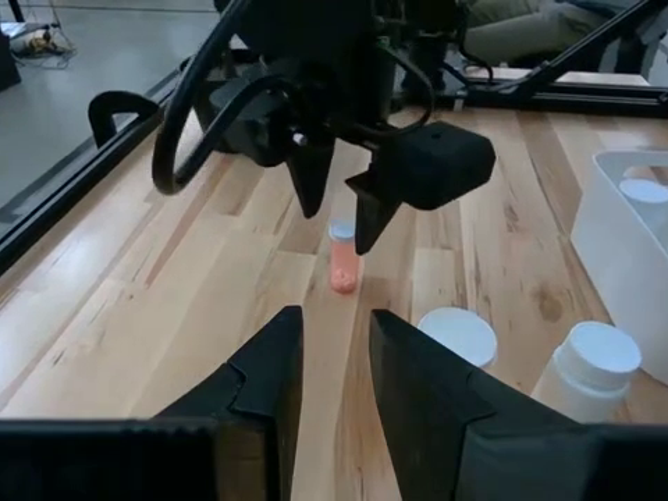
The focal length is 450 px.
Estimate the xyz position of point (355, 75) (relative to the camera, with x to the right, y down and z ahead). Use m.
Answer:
(0.011, -0.094, 0.244)

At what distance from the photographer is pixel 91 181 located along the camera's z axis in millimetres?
493

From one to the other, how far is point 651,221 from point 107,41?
4.558 metres

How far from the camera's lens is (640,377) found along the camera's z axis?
0.325 m

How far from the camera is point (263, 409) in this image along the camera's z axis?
0.202 feet

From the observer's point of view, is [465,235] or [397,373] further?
[465,235]

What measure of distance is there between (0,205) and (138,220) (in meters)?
1.940

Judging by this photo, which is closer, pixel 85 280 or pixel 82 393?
pixel 82 393

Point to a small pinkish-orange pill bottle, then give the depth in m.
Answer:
(341, 265), 0.363 m

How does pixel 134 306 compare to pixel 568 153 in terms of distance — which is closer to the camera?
pixel 134 306

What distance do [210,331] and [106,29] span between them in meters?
4.847

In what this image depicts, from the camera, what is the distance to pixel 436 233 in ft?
1.470

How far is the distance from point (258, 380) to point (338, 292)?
1.023 ft

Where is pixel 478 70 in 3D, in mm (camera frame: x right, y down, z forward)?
(229, -288, 738)

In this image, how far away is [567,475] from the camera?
38mm

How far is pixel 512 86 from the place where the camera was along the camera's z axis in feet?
2.240

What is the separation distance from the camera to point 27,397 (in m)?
0.292

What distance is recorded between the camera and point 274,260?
410mm
